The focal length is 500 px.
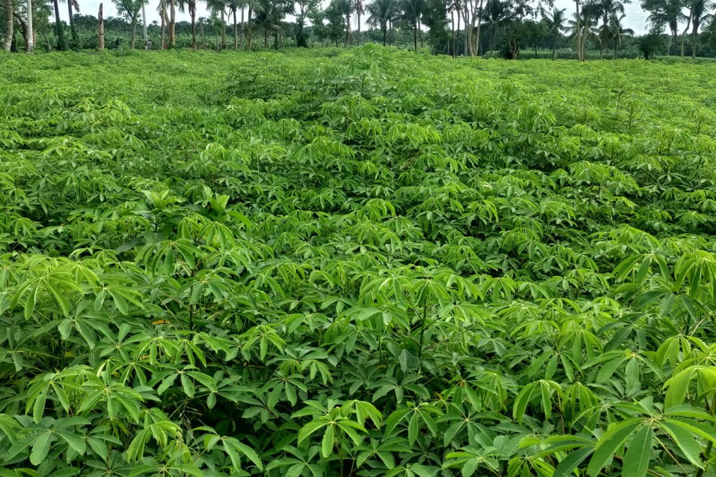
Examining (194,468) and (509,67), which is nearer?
(194,468)

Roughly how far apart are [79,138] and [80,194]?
1921mm

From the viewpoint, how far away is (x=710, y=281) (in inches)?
64.9

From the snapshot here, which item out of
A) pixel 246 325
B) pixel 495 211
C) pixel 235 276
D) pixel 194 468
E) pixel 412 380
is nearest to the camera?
pixel 194 468

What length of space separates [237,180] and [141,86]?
18.1 feet

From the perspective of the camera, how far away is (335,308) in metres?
2.51

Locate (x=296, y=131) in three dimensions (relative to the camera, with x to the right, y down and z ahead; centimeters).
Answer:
(-67, -116, 539)

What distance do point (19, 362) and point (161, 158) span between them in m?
2.92

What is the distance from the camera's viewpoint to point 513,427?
70.2 inches

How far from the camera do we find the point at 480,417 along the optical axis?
6.07 ft

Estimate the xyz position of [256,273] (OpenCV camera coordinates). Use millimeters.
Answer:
(-508, 174, 2488)

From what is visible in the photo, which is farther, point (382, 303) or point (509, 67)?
point (509, 67)

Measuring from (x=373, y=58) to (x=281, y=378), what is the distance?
6.73 meters

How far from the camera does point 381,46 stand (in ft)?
27.9

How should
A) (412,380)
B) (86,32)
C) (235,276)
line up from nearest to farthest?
1. (412,380)
2. (235,276)
3. (86,32)

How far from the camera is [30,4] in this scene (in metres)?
19.6

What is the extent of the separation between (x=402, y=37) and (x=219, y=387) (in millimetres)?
61319

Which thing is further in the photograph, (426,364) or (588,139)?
(588,139)

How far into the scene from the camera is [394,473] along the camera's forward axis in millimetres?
1678

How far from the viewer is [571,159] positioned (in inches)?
205

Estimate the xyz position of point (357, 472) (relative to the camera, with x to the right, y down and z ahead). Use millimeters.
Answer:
(-1, 850, 1808)

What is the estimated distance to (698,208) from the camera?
4359 mm

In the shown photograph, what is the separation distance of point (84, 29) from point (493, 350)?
6019cm
